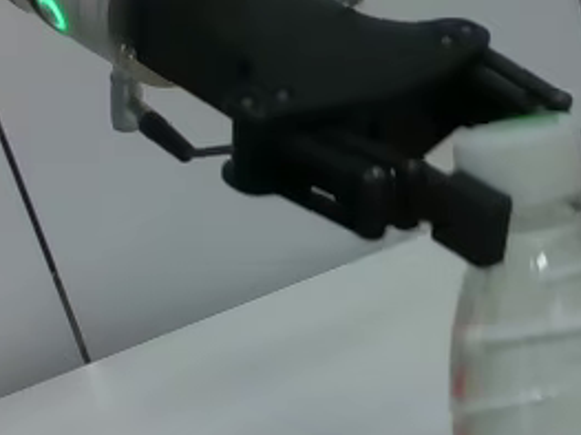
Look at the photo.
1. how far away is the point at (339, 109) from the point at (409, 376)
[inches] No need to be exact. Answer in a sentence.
I'd say 15 in.
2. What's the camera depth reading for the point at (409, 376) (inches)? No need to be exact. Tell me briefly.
About 28 in from the camera.
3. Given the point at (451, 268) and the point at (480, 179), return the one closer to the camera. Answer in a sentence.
The point at (480, 179) is closer.
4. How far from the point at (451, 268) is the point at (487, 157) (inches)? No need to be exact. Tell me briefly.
Straight line: 20 in.
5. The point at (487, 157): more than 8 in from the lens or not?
Yes
